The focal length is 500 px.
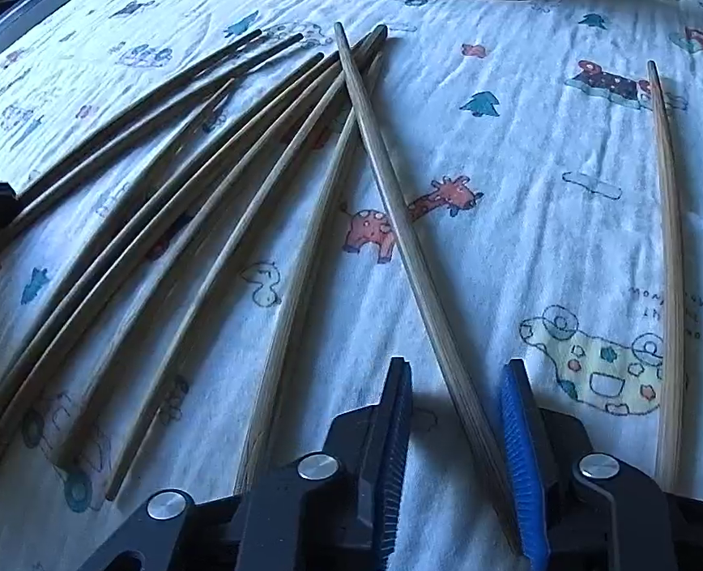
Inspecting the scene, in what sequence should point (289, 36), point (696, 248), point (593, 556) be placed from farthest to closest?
point (289, 36) → point (696, 248) → point (593, 556)

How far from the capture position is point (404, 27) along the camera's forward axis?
0.243 m

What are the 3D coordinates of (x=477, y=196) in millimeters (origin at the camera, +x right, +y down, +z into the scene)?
(43, -31, 167)

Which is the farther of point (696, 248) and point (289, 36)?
point (289, 36)

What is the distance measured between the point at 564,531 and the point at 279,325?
99 millimetres

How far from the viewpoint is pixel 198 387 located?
0.145m

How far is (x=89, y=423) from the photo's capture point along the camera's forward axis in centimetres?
14.3

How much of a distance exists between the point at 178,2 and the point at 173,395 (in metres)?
0.328

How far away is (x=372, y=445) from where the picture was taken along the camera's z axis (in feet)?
0.289

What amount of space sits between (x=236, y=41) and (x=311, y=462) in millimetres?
250

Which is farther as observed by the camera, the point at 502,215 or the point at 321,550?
the point at 502,215

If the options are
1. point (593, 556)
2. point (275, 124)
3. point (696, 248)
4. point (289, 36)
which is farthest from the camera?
point (289, 36)

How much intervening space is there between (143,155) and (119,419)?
0.421ft

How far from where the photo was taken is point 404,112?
0.199 m

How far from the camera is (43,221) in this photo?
20.8cm

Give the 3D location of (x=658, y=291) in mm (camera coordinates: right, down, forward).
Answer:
(94, 3, 134)

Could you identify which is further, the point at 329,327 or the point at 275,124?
the point at 275,124

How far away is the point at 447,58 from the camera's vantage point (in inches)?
8.61

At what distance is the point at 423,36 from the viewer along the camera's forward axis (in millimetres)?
235

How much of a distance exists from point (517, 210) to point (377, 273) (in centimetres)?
5.2

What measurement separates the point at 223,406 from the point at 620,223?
140 millimetres

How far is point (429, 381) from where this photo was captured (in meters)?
0.134

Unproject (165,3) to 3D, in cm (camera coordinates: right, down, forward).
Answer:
(-16.3, -22.0, 34.0)
